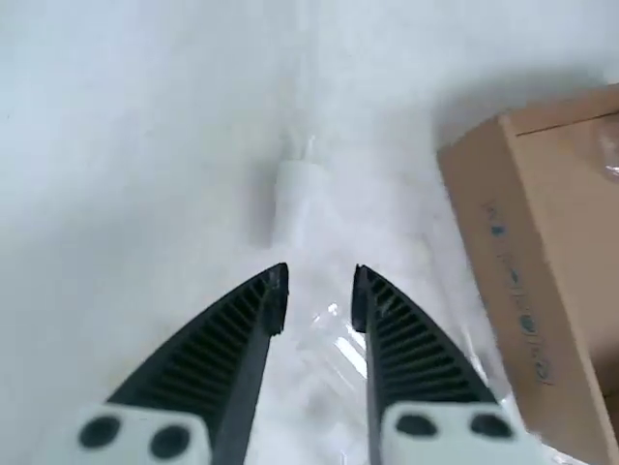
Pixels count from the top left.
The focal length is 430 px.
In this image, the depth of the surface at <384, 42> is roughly 24 cm.
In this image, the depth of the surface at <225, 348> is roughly 10 cm.
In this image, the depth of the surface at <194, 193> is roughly 20 cm.
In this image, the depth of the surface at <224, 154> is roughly 21 cm.
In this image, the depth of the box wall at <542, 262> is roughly 18 cm.
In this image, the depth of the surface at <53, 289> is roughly 18 cm.
